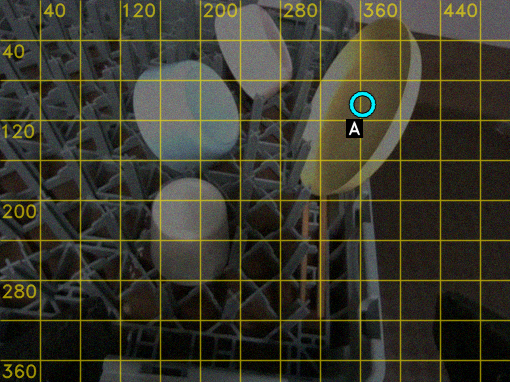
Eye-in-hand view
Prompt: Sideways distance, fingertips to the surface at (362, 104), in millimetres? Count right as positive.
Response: 101

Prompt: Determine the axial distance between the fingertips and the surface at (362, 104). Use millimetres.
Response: 299

